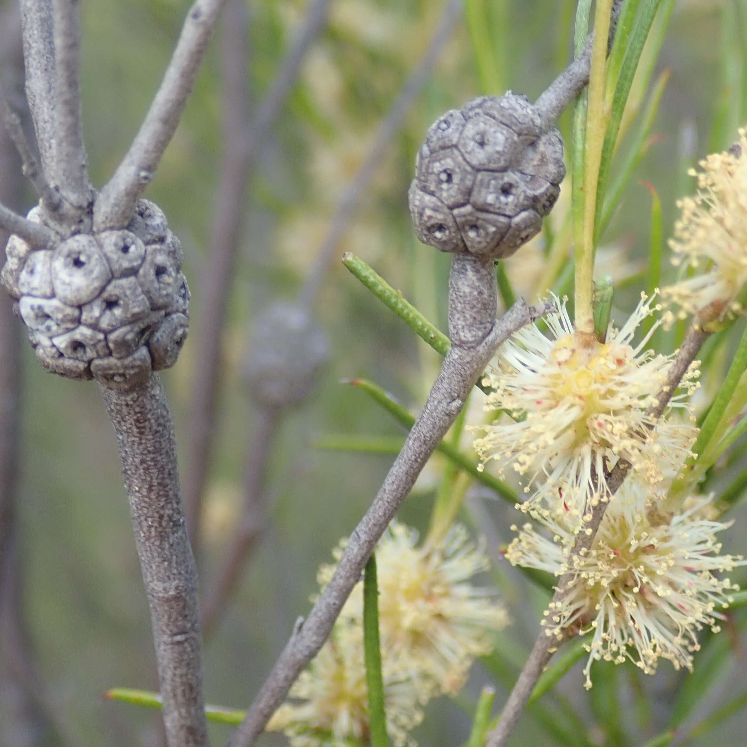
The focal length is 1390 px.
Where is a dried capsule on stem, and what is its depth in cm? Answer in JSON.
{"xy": [103, 300], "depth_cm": 7.9}
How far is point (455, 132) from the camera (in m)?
0.083
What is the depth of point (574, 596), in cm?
8.9
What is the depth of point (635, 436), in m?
0.087
